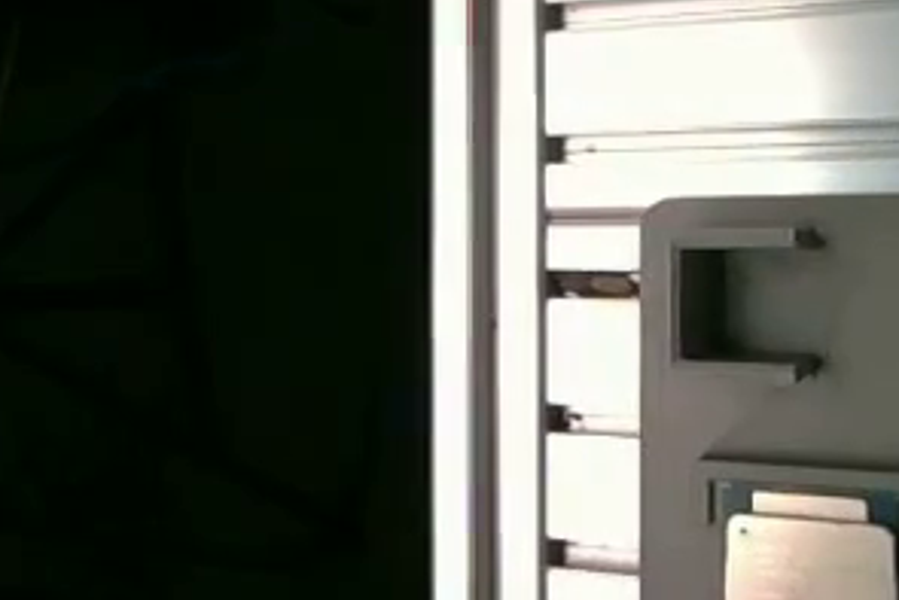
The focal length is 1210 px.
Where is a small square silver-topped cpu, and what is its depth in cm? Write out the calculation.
Location: (812, 586)
Opposite edges: (726, 595), (897, 595)
Span in the image = 897 − 726 = 171 px
True span ≈ 4.4 cm
Distance = focal length × true span ÷ span in the image = 1210 × 4.4 ÷ 171 = 31.1 cm
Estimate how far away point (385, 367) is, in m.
1.36
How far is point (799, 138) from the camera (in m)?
0.33
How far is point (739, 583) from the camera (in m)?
0.32
